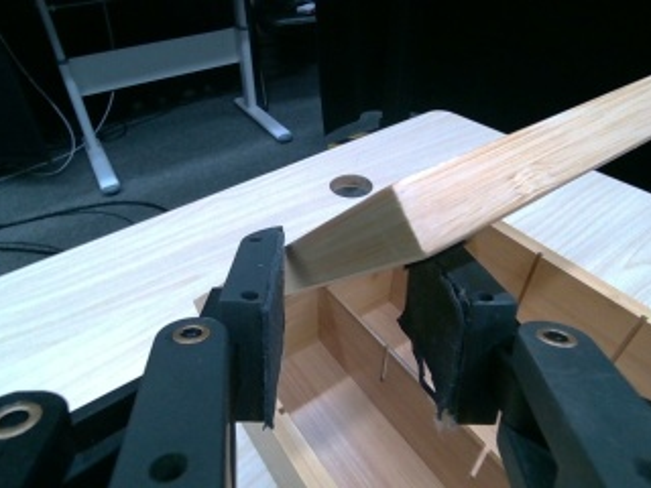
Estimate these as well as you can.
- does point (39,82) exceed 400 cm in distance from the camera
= Nope.
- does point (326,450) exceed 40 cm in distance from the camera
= Nope.
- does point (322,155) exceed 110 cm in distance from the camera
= Nope.
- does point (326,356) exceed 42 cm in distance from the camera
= Nope.
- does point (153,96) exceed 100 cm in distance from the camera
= Yep.
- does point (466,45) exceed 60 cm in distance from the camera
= Yep.
